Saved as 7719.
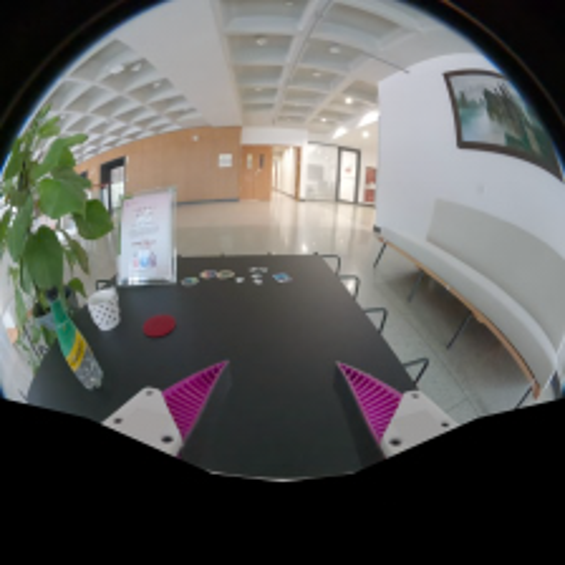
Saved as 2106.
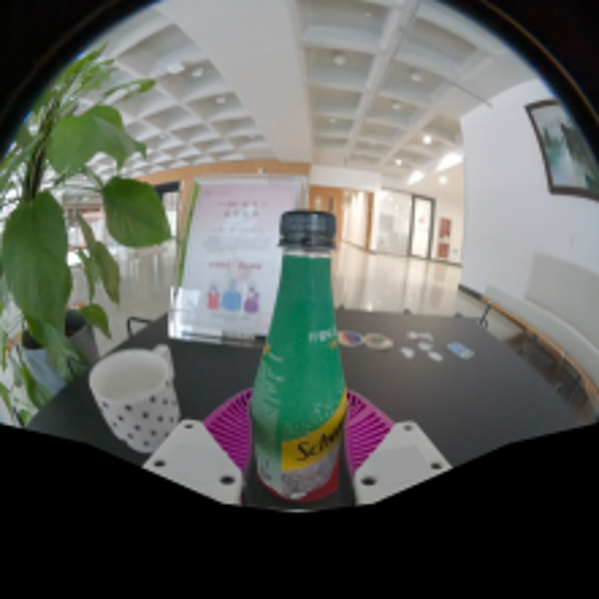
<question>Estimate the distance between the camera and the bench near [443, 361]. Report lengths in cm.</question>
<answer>About 39.5 cm.</answer>
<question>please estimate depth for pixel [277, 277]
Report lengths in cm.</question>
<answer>About 42.3 cm.</answer>
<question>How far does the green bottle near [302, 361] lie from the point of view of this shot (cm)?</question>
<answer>About 10.2 cm.</answer>
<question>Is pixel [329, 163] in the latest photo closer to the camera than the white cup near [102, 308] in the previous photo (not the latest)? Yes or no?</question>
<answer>No.</answer>
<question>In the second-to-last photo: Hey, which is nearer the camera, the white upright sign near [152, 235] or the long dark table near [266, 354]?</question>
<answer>The long dark table.</answer>
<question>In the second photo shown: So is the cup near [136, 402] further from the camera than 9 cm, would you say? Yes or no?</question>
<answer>Yes.</answer>
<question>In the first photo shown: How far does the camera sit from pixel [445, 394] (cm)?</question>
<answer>About 65.2 cm.</answer>
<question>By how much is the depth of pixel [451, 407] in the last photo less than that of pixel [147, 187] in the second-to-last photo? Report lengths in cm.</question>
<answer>546.6 cm.</answer>
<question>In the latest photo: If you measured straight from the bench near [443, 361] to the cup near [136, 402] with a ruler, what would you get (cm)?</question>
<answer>About 48.7 cm.</answer>
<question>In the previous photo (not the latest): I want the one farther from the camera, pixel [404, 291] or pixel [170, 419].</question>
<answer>Pixel [404, 291].</answer>
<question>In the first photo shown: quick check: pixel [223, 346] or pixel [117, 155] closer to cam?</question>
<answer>Pixel [223, 346].</answer>
